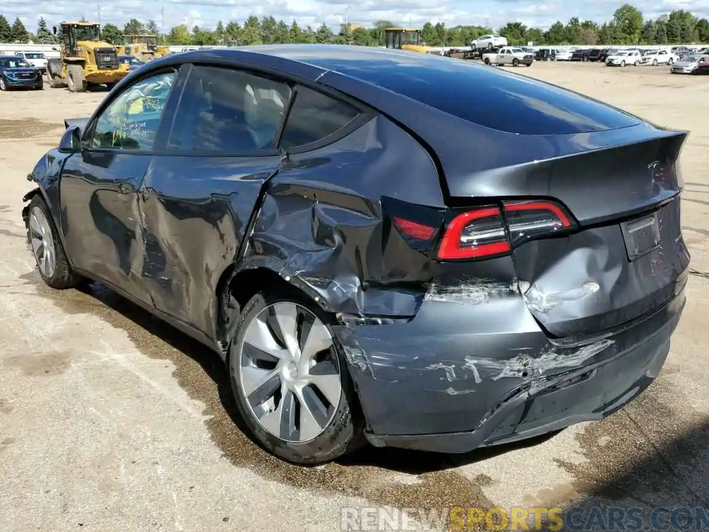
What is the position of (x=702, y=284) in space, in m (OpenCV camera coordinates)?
(2.61, 0.14, 5.21)

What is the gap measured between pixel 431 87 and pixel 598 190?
2.80ft

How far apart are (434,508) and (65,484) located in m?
1.48

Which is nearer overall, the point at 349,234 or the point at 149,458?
the point at 349,234

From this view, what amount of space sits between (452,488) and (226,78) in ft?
6.98

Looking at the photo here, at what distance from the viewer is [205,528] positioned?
2.53m

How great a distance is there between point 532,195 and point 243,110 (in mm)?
1503

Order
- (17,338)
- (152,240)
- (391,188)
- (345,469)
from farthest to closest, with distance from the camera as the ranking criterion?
(17,338)
(152,240)
(345,469)
(391,188)

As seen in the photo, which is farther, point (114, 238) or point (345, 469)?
point (114, 238)

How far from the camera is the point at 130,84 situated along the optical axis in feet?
13.2

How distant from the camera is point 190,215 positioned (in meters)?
3.20

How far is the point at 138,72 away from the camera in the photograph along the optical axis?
392 centimetres

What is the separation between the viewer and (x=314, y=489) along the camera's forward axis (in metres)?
2.77

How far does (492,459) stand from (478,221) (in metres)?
1.23

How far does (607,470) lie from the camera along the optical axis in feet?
9.49

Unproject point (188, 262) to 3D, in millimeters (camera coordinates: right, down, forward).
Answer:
(-790, -15, 3290)

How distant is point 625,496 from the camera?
2.72 meters

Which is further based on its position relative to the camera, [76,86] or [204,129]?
[76,86]

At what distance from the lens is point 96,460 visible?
2.95 metres

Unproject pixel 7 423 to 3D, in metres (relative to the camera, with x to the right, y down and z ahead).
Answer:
(-1.63, 0.74, 3.25)

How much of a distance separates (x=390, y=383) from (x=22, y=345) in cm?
271

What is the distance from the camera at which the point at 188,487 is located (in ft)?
9.09

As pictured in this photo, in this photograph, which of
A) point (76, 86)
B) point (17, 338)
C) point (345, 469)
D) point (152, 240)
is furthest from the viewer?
point (76, 86)
